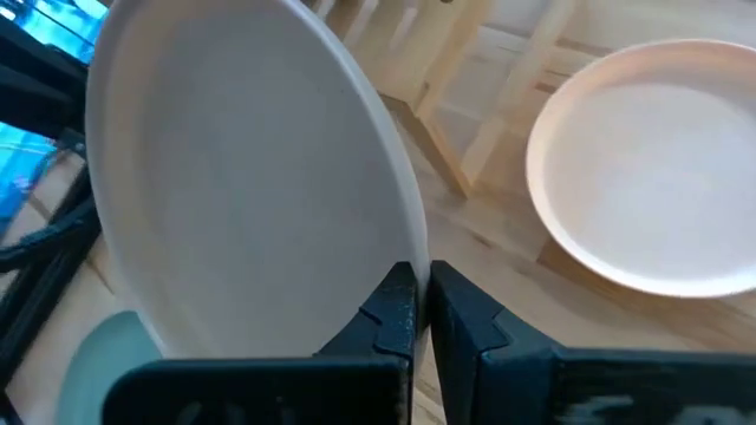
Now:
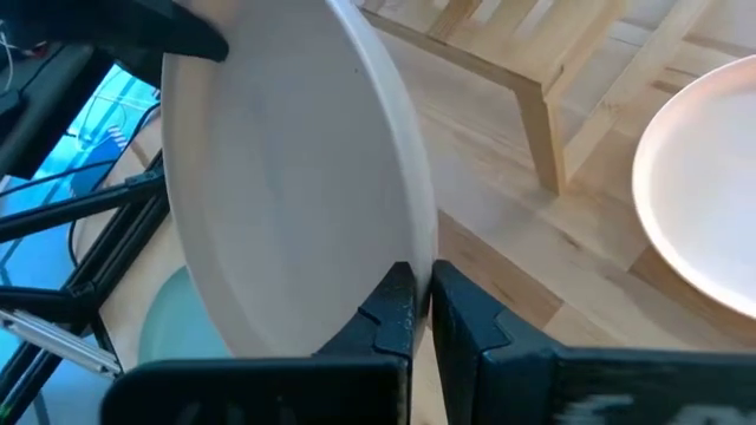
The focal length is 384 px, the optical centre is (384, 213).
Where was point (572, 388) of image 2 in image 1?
on the gripper
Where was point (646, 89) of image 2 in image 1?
[531, 91]
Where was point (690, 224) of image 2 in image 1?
[583, 211]
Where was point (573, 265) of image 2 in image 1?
[488, 264]
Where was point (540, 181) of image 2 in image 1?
[448, 187]
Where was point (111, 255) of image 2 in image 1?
[13, 324]
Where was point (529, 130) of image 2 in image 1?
[419, 143]
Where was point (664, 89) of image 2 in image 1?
[546, 90]
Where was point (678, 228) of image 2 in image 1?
[573, 216]
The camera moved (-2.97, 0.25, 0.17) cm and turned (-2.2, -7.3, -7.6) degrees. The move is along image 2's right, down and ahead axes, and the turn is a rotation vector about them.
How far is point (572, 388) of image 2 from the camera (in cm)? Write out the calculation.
Match in image 1: it moves with the camera, so can't triangulate
Depth by eye: about 3.8 cm
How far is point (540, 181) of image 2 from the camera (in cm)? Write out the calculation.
Match in image 1: (448, 187)
Lens distortion: small
Without the rotation = (448, 187) rotated by (2.2, 7.3, 7.6) degrees = (504, 183)
Shift in x = 504 - 540 = -36 px
Pixels from centre = 504 - 384 = 120 px
Depth = (focal length * move right - pixels from centre * move ahead) / shift = (384 * (-2.97) - 120 * 0.17) / (-36) = (-1140.48 - 20.4) / (-36) = -1160.88 / (-36) = 32.2 cm
